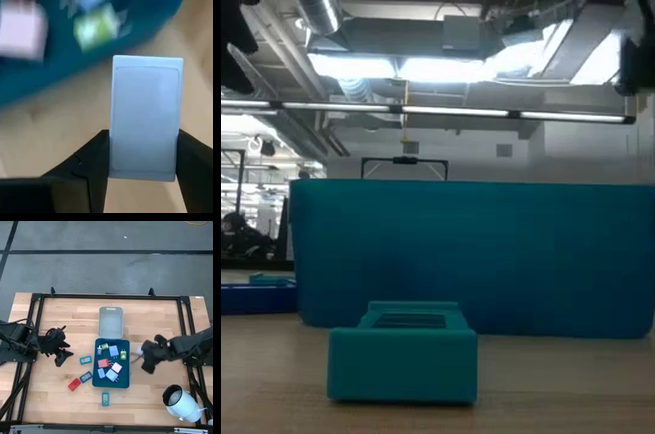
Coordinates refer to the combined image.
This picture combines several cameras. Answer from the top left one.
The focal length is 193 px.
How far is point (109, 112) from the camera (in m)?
0.202
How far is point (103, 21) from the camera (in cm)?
20.5
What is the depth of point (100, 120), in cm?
20.1
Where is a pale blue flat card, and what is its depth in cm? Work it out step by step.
Pixel: (147, 112)
Edges: (142, 179), (148, 56)
Span in pixels = √((148 - 142)² + (179 - 56)²) = 123 px
Physical span ≈ 6.0 cm
Distance from the camera = focal length × physical span / span in pixels = 193 × 6.0 / 123 = 9.4 cm
